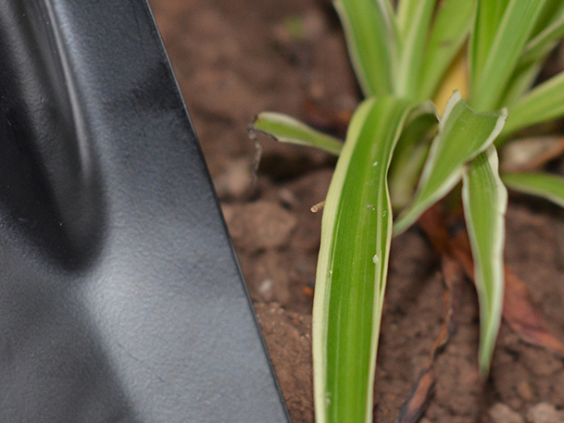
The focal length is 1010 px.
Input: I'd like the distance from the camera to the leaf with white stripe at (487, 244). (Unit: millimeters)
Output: Approx. 224 millimetres
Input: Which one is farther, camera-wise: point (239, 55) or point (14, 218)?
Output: Point (239, 55)
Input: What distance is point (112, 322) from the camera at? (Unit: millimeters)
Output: Approx. 255 millimetres
